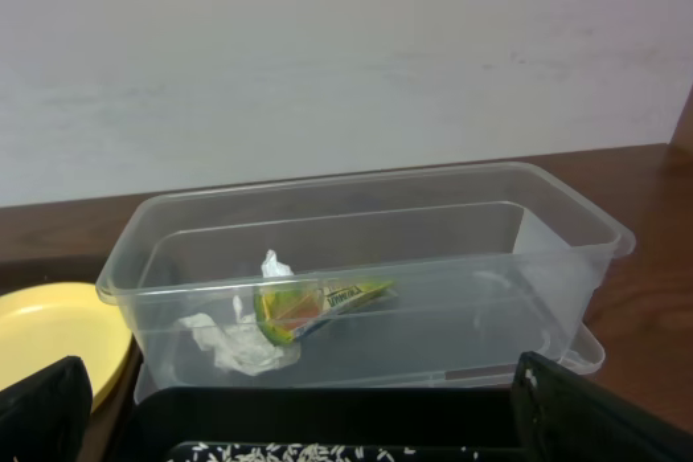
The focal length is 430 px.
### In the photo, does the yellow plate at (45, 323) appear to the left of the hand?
yes

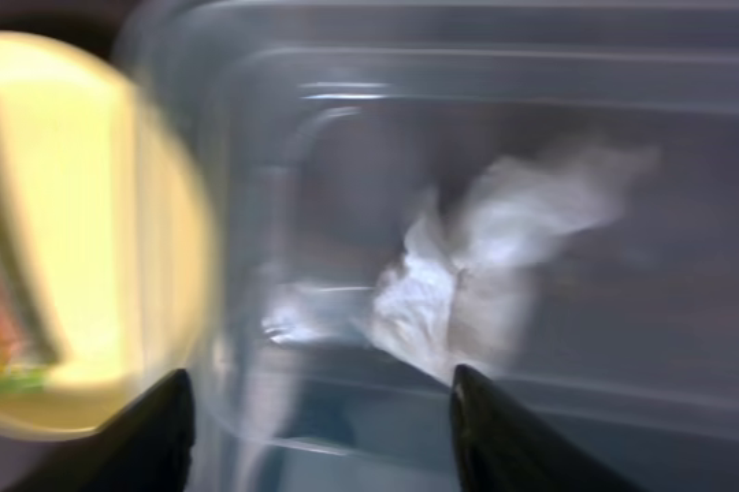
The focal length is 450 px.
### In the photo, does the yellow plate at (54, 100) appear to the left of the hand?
yes

